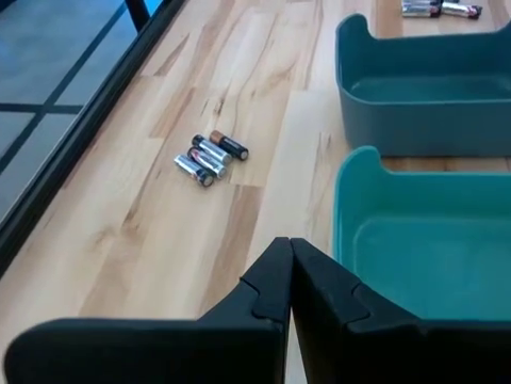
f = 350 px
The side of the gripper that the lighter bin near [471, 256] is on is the right.
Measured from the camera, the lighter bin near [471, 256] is 10.2 inches away.
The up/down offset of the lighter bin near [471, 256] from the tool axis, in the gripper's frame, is 3.0 inches down.
